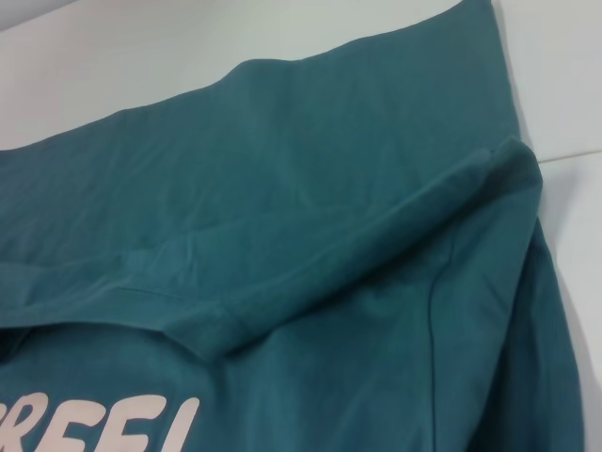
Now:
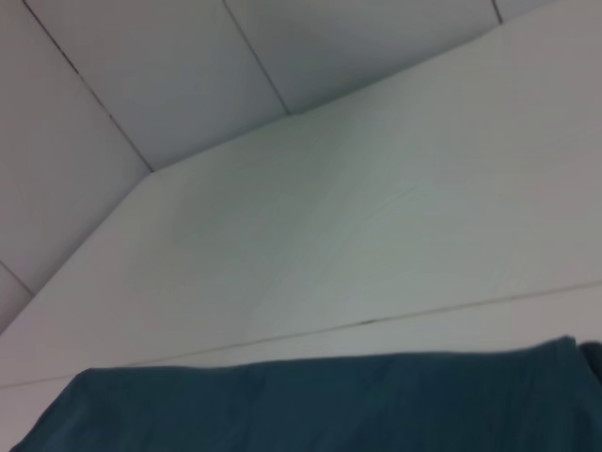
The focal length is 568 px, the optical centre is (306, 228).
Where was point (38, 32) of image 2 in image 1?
out of view
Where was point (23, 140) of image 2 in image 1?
out of view
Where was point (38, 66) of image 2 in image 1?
out of view
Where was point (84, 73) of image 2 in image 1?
out of view
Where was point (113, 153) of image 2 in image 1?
out of view
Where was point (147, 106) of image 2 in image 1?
out of view
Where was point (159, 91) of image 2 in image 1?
out of view
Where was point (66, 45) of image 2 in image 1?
out of view
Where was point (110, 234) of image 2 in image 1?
out of view
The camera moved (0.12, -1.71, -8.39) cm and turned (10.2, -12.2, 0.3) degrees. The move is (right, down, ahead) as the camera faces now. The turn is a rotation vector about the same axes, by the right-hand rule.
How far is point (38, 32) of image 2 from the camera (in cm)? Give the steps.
Match in image 1: out of view, so can't triangulate
Estimated depth ≈ 110.2 cm
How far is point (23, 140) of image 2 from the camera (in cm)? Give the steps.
Match in image 1: out of view, so can't triangulate
Estimated depth ≈ 104.9 cm
